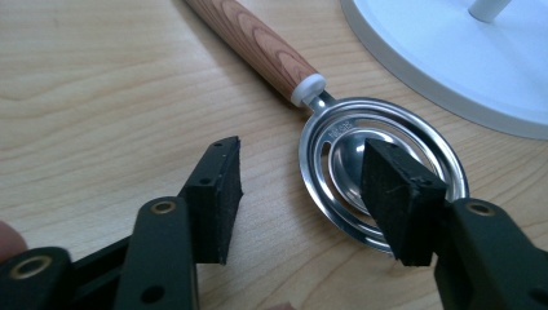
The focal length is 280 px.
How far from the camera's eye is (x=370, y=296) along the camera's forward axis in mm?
102

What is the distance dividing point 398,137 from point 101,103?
13.6 cm

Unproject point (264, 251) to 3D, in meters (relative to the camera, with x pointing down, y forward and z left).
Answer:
(0.035, 0.104, 0.004)

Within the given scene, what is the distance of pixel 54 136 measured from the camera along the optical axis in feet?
0.368

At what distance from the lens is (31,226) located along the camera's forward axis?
94 millimetres

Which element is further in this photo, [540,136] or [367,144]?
[540,136]

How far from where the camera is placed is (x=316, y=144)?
0.391 feet

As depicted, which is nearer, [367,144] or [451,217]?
[451,217]

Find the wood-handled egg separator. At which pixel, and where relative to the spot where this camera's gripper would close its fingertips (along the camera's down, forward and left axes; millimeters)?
(347, 160), offset (0, 7, -21)

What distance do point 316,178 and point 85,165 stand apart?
90 mm

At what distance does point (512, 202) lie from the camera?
13.6cm

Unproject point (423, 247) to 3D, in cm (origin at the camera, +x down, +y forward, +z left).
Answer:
(2.4, 7.2, -3.8)

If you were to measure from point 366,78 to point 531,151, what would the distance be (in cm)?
10.1

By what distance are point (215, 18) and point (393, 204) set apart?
0.426ft

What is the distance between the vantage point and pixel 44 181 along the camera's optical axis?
103mm

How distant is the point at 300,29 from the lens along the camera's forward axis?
0.177 metres

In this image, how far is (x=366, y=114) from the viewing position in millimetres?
133

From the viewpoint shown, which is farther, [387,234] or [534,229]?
[534,229]
